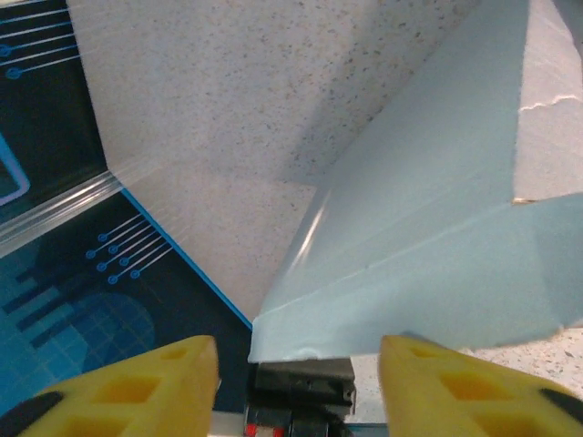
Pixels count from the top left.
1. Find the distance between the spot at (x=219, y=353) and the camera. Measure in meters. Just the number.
0.719
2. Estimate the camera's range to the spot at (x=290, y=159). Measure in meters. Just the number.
0.334
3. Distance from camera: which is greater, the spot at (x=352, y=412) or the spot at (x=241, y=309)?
spot at (x=241, y=309)
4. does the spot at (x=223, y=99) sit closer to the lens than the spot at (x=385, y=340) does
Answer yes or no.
No.
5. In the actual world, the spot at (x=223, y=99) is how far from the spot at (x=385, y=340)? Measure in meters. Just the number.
0.316
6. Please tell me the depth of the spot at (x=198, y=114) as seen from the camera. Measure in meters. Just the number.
0.397
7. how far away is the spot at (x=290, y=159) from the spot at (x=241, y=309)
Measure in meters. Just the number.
0.429
